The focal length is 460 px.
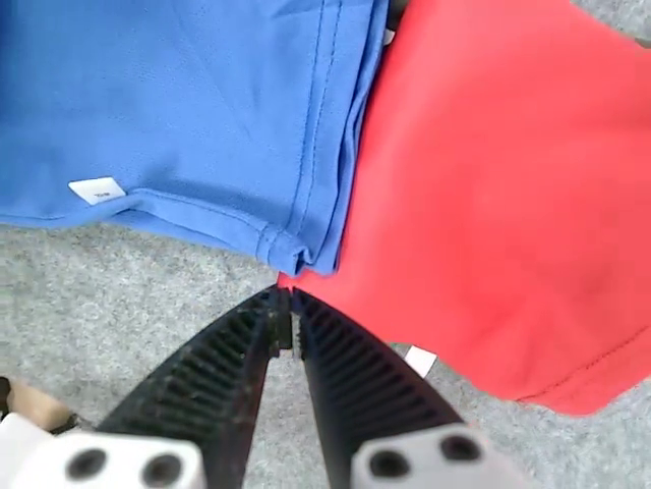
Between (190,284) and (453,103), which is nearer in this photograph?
(453,103)

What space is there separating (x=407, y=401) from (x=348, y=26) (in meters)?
0.13

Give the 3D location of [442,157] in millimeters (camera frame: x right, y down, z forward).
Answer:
(45, -29, 167)

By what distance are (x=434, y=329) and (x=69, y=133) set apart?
0.582 feet

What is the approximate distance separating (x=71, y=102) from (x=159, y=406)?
16.1 centimetres

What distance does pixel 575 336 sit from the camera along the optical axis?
0.19 meters

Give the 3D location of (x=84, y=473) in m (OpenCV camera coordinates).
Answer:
(-0.036, 0.036, 0.072)

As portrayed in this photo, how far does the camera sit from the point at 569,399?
20.2cm

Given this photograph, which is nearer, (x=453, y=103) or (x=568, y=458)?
(x=453, y=103)

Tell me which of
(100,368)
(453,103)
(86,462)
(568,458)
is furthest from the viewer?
(568,458)

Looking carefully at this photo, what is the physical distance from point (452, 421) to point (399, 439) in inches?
0.49

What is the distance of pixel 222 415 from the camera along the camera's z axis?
87 mm

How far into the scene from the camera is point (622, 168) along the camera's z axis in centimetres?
16.6

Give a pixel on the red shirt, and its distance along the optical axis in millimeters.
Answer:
(488, 204), 174 millimeters

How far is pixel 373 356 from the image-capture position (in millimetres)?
105

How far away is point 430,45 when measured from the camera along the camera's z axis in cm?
15.7

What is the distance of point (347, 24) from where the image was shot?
169 millimetres

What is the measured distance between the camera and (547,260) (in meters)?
0.18
